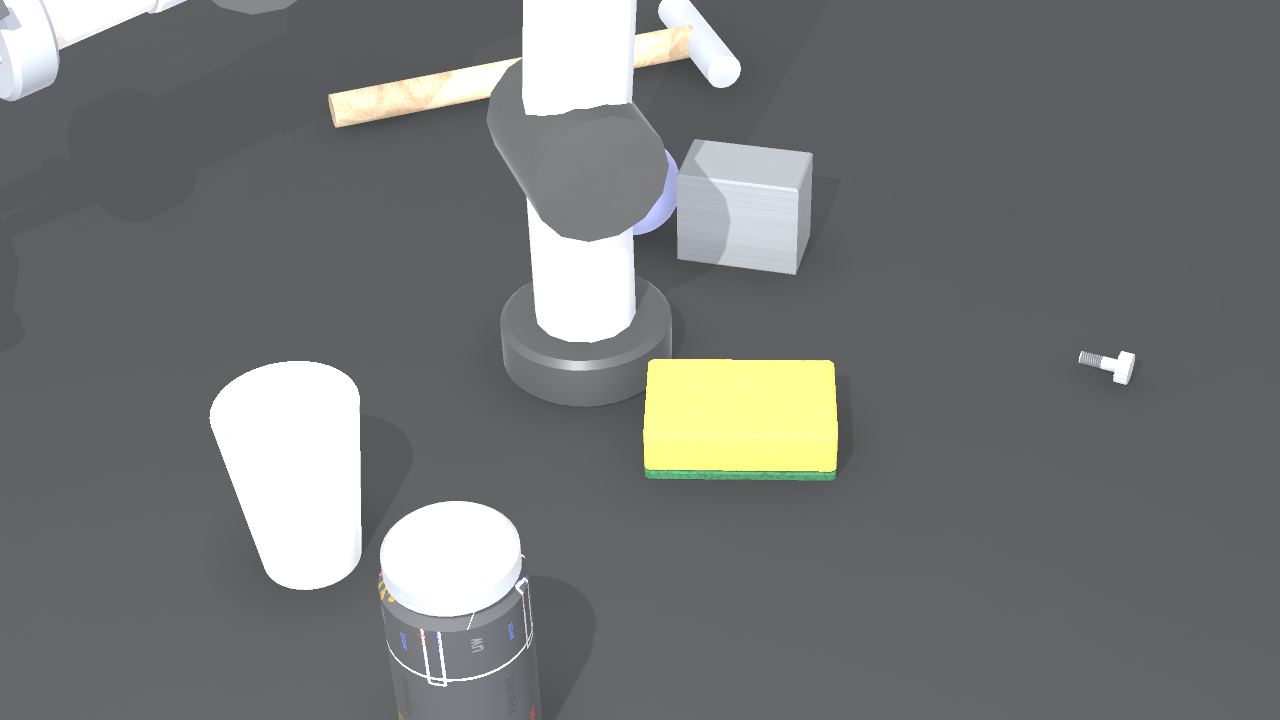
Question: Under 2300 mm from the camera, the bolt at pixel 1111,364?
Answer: Yes.

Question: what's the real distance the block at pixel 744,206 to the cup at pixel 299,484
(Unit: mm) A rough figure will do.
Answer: 382 mm.

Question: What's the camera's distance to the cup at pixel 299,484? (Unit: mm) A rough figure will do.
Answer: 955 mm.

